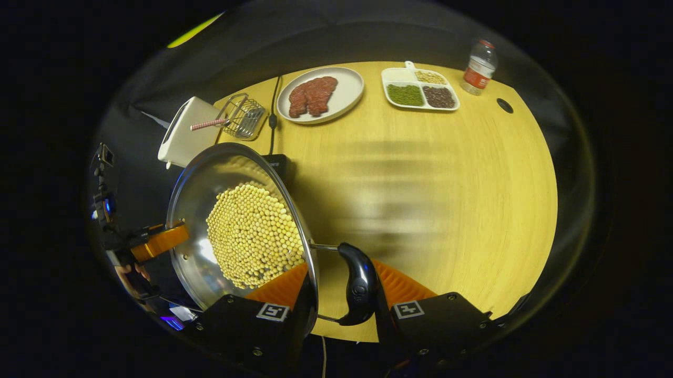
In camera coordinates, the counter located at x=447, y=199 has a depth of 9.2 in.
distance from the counter located at x=447, y=199 to the spot at x=363, y=255 is roughly 8.5 in
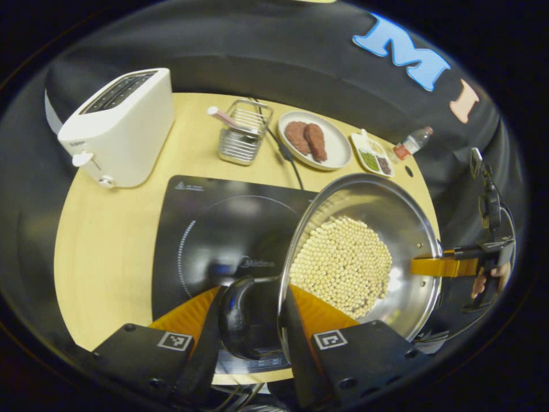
In camera coordinates, the spot at x=210, y=73 has a depth of 13.3 in.
distance from the spot at x=309, y=310 to the pot located at x=361, y=252 is roughly 6.4 in
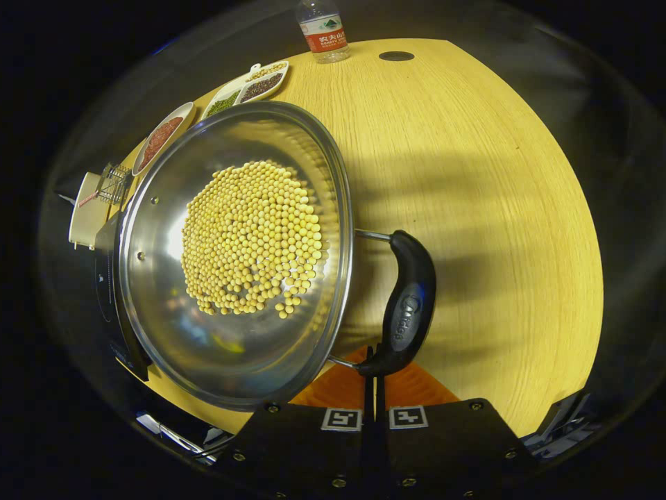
In camera coordinates, the spot at x=455, y=205 has a depth of 5.9 in.
distance from the desk located at x=479, y=173 to the bean-filled pot located at x=229, y=257 is roughly 9.4 in
